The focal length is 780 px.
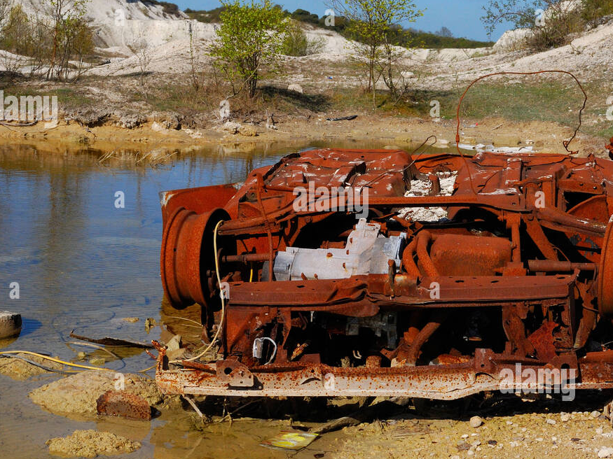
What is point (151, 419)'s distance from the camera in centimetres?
597

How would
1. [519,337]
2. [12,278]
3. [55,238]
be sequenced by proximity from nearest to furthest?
[519,337], [12,278], [55,238]

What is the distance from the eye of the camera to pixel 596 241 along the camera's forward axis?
20.4ft

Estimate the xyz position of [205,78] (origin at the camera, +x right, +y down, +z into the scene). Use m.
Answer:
(-3.80, -5.70, 29.49)

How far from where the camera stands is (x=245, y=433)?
5.69m

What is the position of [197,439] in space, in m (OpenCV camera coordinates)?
(-0.79, 1.51, 5.63)

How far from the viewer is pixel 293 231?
6.59 m

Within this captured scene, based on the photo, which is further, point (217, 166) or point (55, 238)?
point (217, 166)

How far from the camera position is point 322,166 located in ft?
25.4

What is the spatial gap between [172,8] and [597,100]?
54449 mm

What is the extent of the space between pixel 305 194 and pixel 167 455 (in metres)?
2.53

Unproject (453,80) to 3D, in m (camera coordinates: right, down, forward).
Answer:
(6.03, -6.12, 31.65)

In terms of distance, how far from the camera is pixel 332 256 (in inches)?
238

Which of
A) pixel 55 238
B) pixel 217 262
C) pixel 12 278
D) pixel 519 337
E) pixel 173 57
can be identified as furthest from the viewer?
pixel 173 57

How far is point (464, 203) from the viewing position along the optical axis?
6125 mm

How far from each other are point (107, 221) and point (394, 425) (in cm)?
822

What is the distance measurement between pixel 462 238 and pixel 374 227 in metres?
0.74

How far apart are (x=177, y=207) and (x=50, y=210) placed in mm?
6718

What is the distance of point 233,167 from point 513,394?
1386 cm

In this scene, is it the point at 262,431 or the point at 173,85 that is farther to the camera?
the point at 173,85

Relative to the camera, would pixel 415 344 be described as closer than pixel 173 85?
Yes

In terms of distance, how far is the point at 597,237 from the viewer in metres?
6.10

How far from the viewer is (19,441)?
18.3ft
